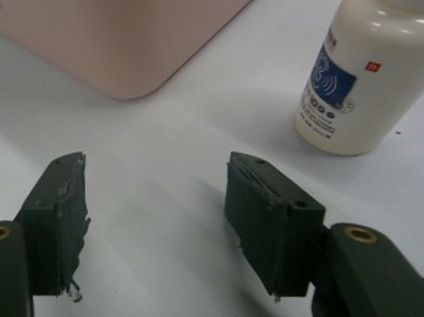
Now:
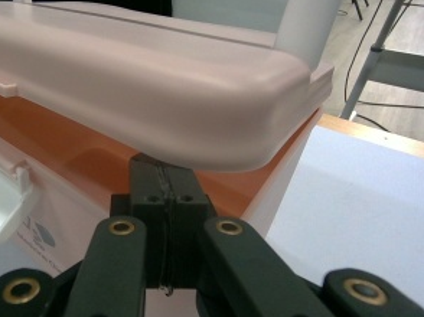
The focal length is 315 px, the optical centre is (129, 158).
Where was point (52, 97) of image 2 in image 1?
out of view
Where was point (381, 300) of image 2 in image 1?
on the gripper
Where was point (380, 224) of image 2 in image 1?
out of view
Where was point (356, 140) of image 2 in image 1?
out of view
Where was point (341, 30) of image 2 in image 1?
out of view
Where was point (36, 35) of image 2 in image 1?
out of view
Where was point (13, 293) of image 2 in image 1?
on the gripper
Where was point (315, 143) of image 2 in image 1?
out of view
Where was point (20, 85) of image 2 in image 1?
out of view
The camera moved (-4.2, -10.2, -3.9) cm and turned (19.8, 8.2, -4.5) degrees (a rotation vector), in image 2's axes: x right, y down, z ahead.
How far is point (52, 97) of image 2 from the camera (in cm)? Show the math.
Same point in image 1: out of view, so can't triangulate
Depth ≈ 9.8 cm
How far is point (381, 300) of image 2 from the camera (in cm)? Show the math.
Same point in image 1: it moves with the camera, so can't triangulate
Depth ≈ 5.1 cm
